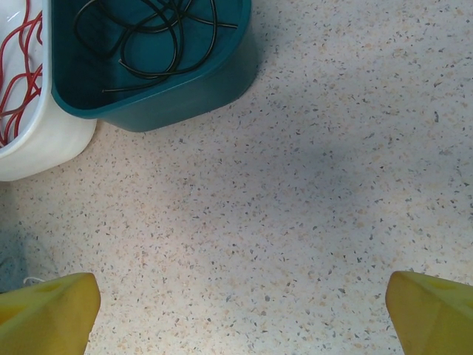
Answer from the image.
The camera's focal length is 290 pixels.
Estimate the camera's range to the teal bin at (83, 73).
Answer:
The teal bin appears at a camera distance of 24.8 cm.
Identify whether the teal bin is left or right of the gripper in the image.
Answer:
Aligning the TCP with the teal bin requires a shift to the left.
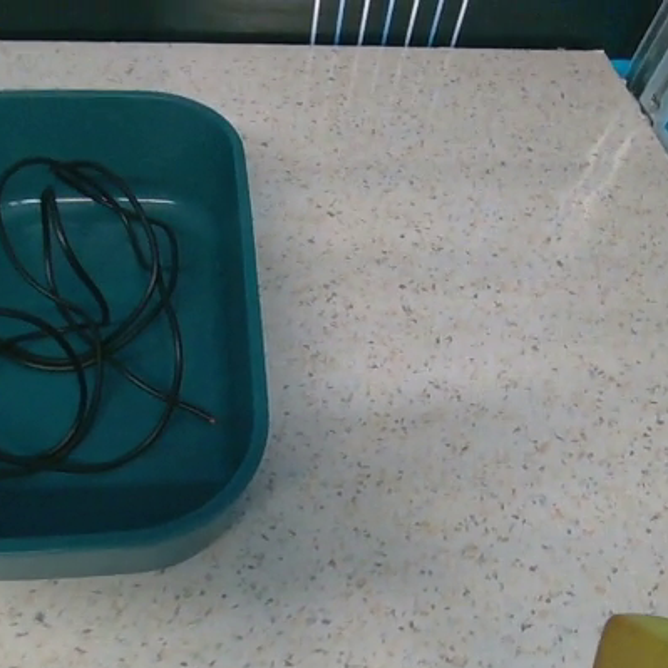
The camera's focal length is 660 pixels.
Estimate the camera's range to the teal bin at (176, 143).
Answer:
The teal bin appears at a camera distance of 34.3 cm.
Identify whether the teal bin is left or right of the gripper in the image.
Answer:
Aligning the TCP with the teal bin requires a shift to the left.
